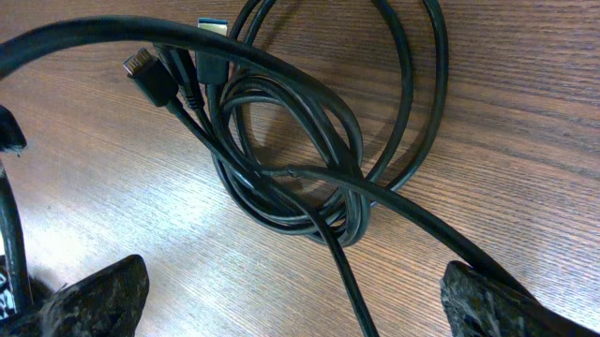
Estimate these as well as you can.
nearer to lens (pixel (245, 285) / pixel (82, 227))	pixel (245, 285)
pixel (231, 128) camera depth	0.226 metres
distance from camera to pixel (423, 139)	0.159 metres
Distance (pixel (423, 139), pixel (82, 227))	0.392 metres
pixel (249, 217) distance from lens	0.227 metres
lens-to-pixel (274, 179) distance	0.199 metres
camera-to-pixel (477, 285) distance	0.078 metres
